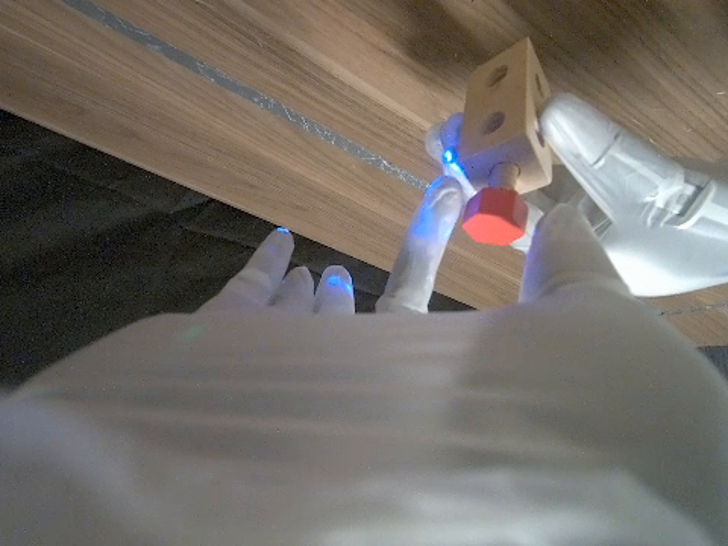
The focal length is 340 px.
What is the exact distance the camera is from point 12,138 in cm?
46.1

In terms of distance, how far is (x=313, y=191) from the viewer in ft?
1.627

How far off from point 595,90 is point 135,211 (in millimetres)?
592

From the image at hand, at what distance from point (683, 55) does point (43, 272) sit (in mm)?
709

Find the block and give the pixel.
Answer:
(505, 94)

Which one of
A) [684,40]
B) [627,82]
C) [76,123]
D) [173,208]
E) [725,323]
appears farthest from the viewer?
[725,323]

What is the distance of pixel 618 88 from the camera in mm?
288

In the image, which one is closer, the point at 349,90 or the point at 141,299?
the point at 349,90

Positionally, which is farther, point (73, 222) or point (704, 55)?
point (73, 222)

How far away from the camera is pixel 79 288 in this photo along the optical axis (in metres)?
0.464

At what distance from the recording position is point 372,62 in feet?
1.004

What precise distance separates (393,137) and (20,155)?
51.0 cm

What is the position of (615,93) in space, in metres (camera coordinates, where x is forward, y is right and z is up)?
(0.290, 0.211, 0.139)

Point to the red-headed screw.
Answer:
(490, 217)

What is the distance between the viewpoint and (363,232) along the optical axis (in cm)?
57.4

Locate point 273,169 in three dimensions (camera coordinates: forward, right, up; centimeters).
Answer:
(46.4, -12.4, 13.0)

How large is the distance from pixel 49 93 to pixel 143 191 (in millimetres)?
145

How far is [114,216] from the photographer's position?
50.1 centimetres

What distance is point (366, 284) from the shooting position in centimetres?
67.8
